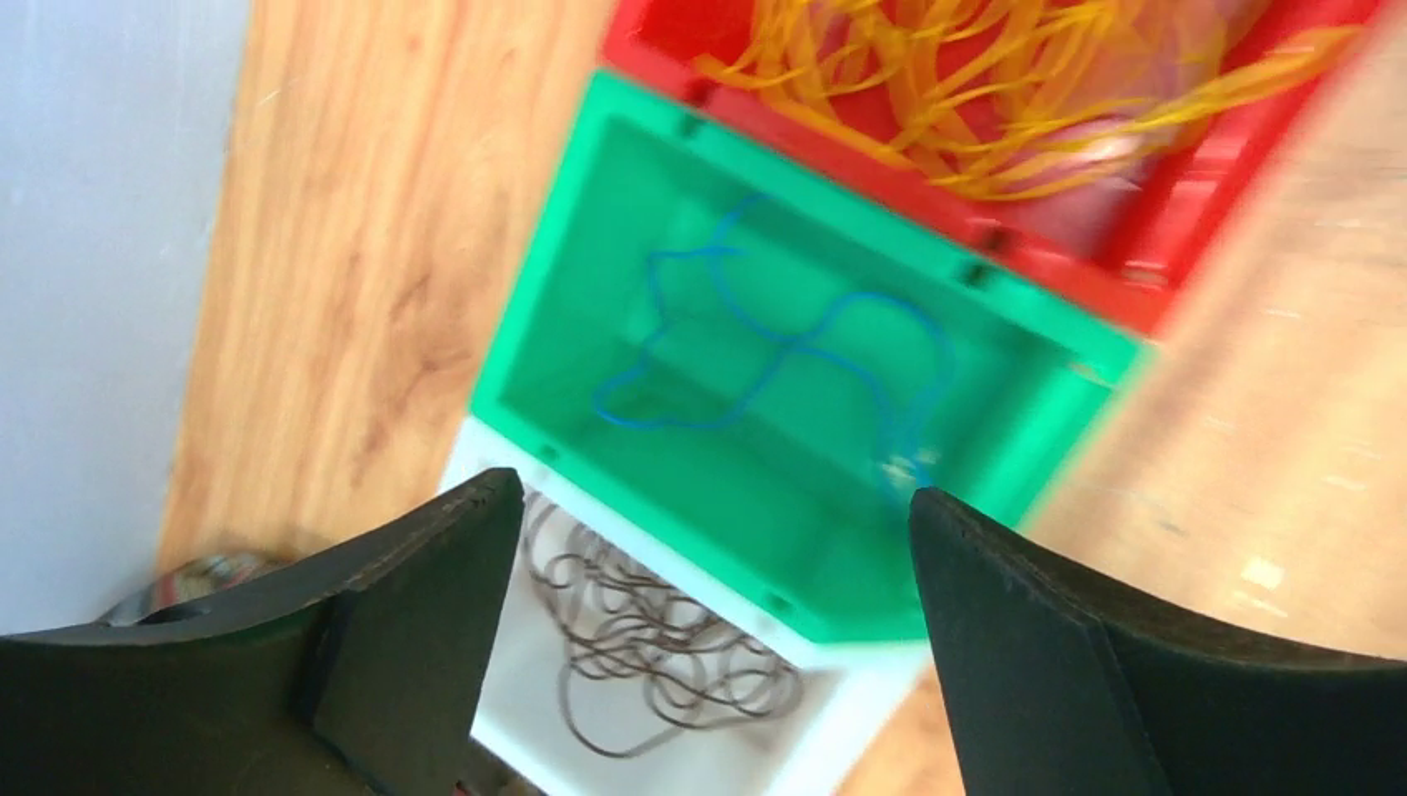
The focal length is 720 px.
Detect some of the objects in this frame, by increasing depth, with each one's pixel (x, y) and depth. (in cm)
1. red plastic bin: [1137, 274], 19.6 cm
2. white plastic bin: [848, 695], 25.6 cm
3. green plastic bin: [785, 503], 26.9 cm
4. blue rubber band: [901, 440], 27.3 cm

